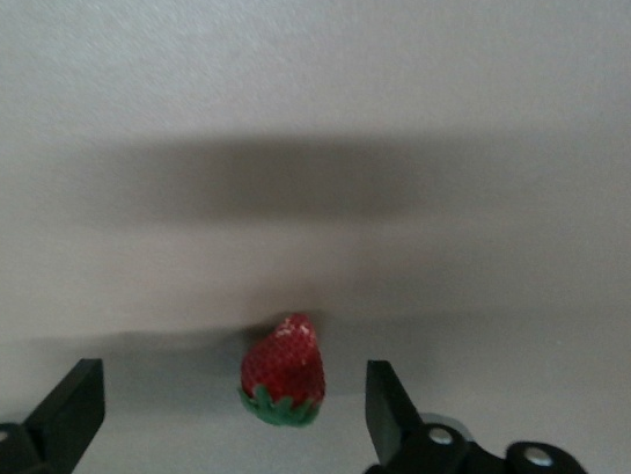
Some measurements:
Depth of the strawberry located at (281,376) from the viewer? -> Looks like 14.9 centimeters.
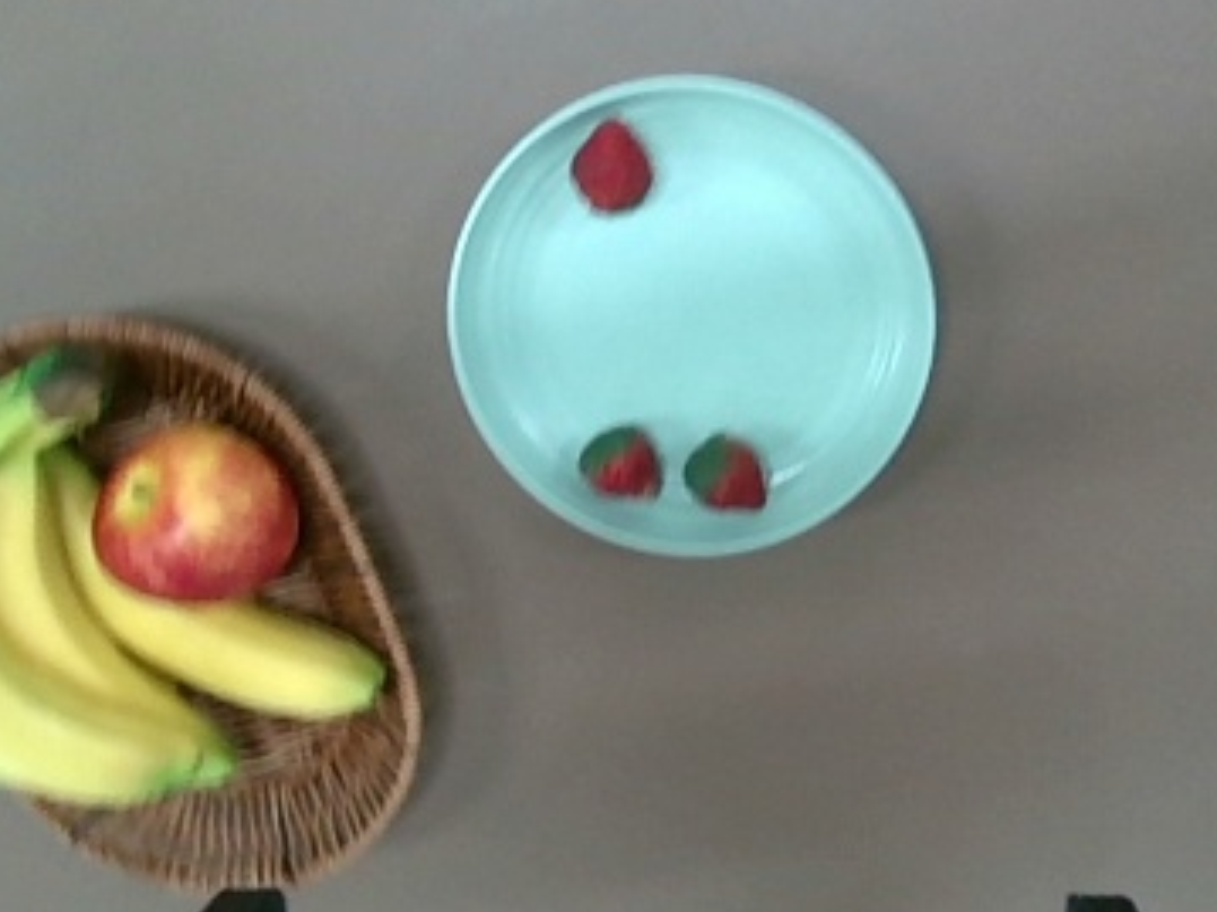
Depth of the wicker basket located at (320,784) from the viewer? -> Looks like 62.0 centimeters.
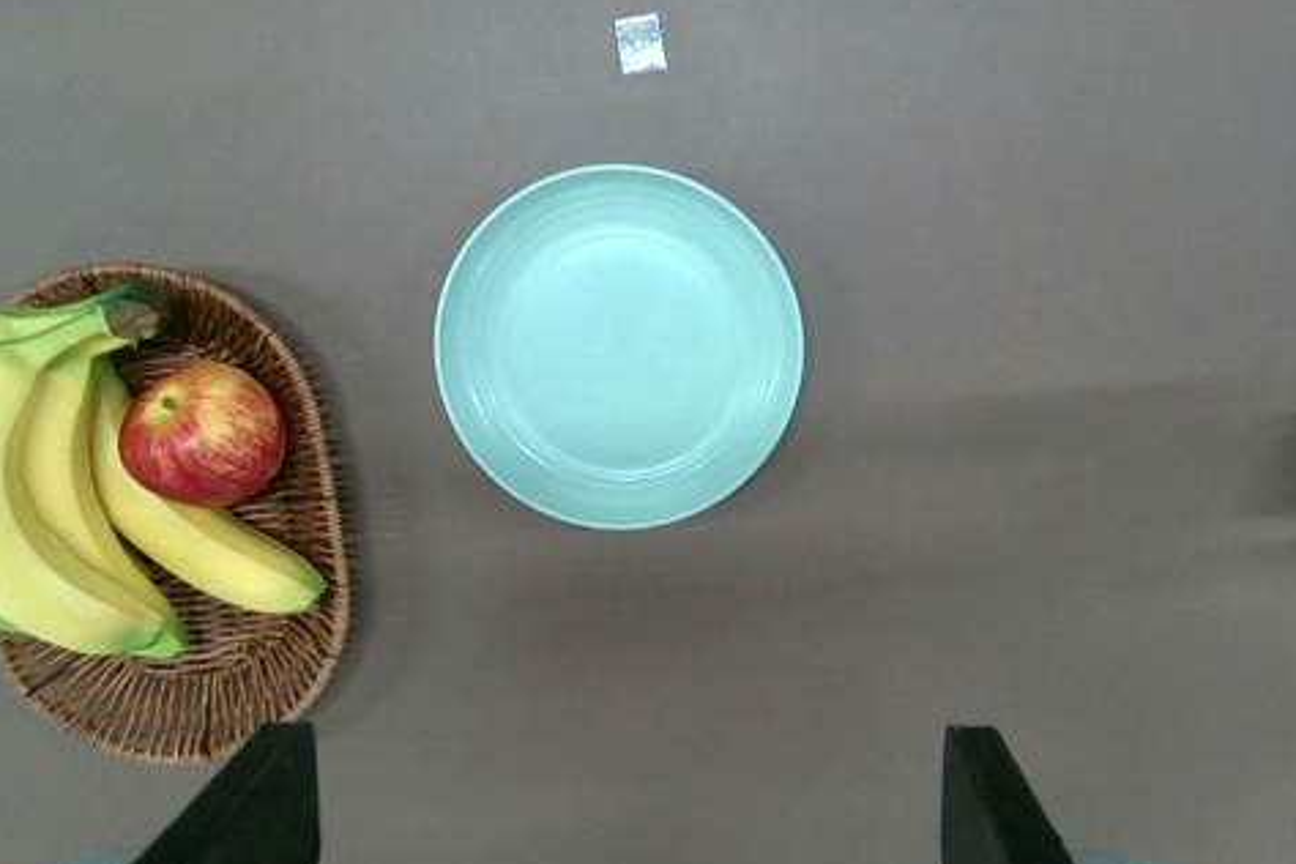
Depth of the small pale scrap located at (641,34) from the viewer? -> Looks like 57.3 centimeters.
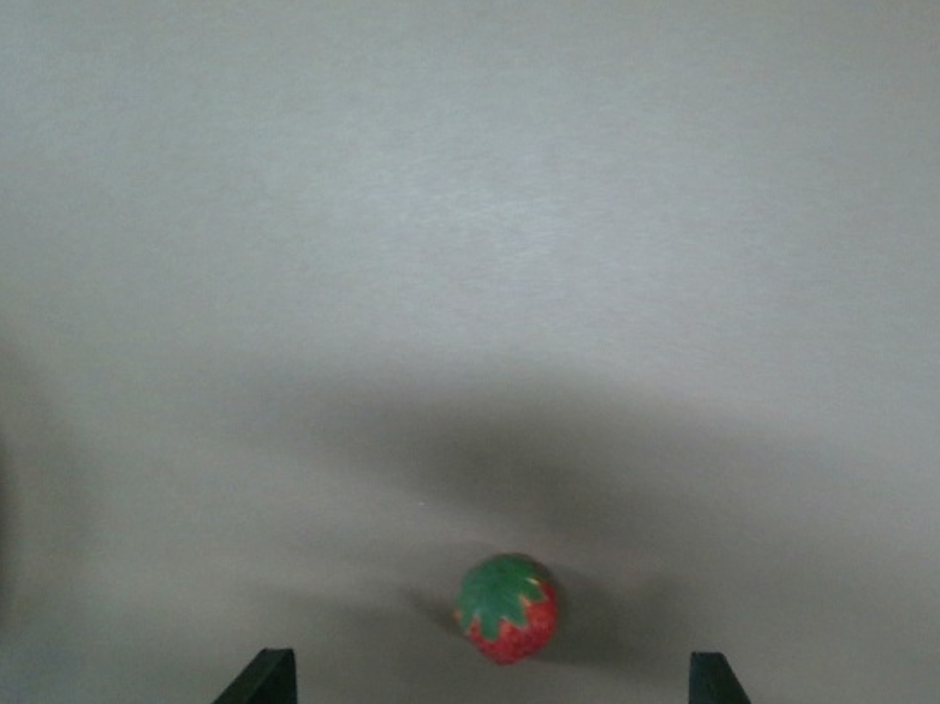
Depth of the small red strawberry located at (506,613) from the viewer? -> Looks like 20.3 centimeters.
